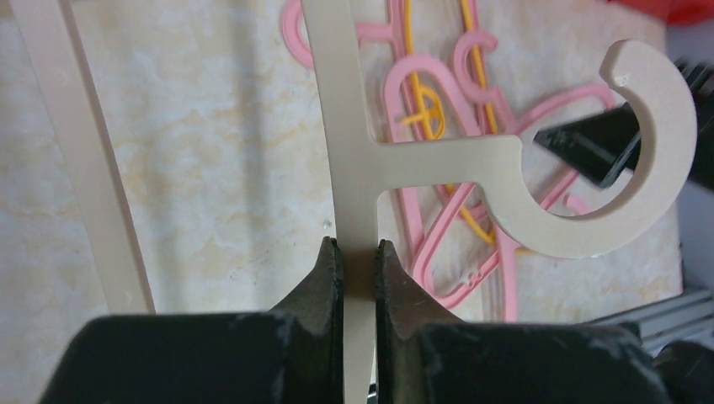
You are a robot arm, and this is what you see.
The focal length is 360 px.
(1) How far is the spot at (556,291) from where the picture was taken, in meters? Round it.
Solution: 0.47 meters.
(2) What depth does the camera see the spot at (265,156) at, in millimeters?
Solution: 327 millimeters.
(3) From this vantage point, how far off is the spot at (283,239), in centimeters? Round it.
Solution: 33 centimeters.
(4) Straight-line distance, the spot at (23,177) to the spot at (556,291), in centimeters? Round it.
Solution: 56 centimeters.
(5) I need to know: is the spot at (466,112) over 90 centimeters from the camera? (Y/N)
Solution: N.
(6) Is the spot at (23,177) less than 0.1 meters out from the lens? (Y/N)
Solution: N.
